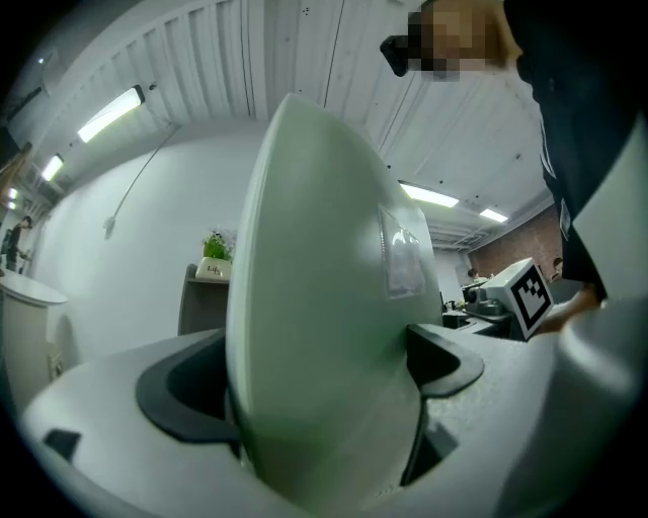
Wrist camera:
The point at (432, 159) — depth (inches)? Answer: 71.6
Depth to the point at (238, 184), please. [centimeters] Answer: 76.5
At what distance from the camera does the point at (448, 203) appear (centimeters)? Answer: 207.0
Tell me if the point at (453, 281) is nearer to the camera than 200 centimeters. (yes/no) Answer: no
